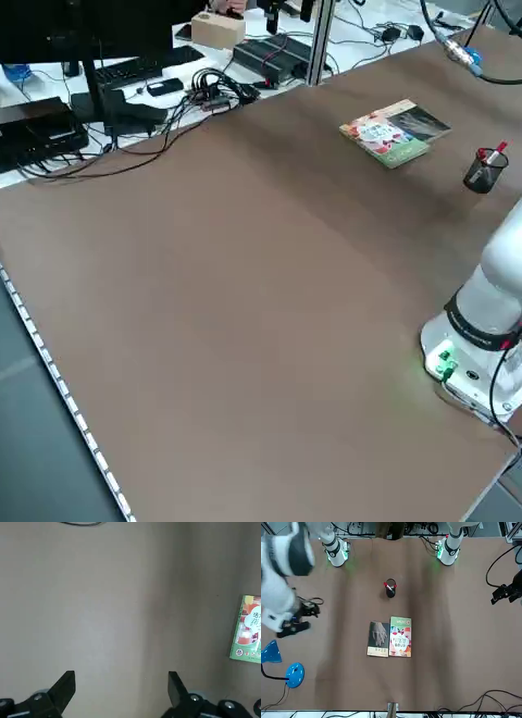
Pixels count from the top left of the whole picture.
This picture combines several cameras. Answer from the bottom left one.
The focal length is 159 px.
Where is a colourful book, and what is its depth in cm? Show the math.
Location: (248, 628)
Edge pixels: (245, 595), (245, 660)
Span in pixels = 660 - 595 = 65 px
Real span ≈ 24.6 cm
Distance = focal length · real span / span in pixels = 159 · 24.6 / 65 = 60.2 cm
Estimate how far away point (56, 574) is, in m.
0.562
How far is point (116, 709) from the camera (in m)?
0.623
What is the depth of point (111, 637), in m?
0.590
